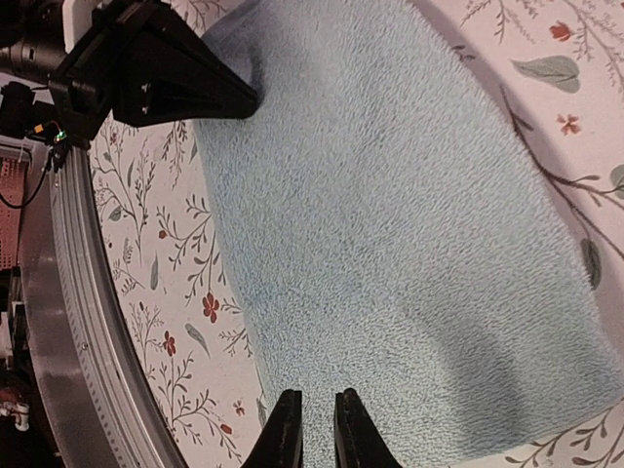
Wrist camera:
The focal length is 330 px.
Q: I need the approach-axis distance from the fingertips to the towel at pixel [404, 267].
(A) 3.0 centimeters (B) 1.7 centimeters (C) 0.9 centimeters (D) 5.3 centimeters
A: (D)
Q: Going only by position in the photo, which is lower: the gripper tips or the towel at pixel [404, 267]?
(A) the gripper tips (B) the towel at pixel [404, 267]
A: (A)
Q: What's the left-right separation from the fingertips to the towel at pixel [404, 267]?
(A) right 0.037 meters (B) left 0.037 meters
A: (A)
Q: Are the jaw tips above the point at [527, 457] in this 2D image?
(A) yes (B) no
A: (A)
